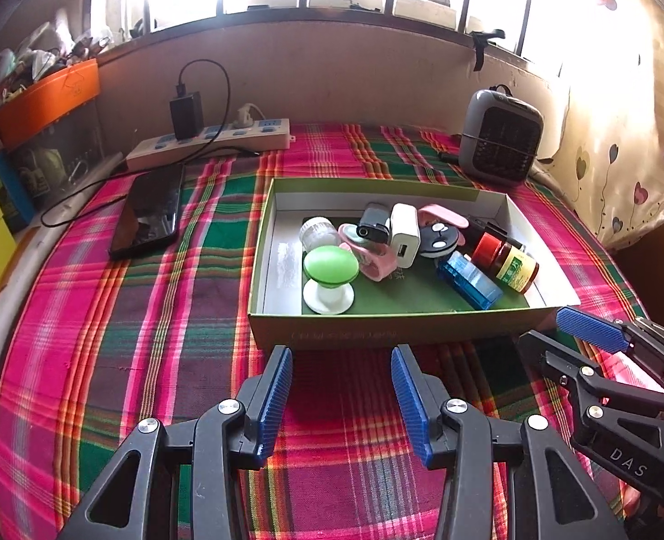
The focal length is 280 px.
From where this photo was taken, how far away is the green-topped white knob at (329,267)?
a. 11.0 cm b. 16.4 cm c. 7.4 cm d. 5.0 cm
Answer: b
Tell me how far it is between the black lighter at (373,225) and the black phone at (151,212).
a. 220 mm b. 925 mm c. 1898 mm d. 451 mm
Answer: a
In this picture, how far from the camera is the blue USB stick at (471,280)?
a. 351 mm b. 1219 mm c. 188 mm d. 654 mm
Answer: c
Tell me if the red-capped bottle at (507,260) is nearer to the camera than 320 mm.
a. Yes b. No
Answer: a
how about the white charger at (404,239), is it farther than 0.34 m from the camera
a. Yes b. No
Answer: b
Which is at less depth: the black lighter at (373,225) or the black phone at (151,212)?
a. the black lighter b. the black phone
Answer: a
